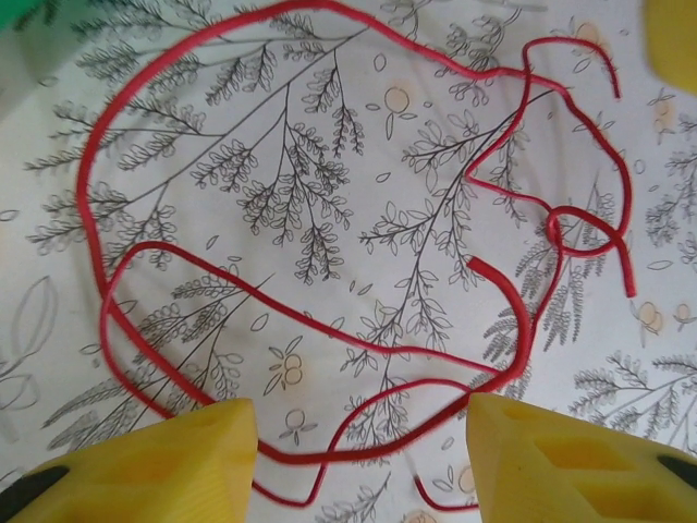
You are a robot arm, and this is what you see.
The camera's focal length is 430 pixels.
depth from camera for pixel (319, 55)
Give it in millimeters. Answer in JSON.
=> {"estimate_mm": 138}
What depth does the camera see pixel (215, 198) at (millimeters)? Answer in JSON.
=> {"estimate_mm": 124}
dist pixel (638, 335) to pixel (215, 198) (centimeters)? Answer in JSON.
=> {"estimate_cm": 16.9}
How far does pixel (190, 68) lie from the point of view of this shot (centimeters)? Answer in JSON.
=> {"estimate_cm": 12.5}
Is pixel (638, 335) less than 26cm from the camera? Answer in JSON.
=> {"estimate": true}
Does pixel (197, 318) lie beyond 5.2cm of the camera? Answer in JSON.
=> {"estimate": true}
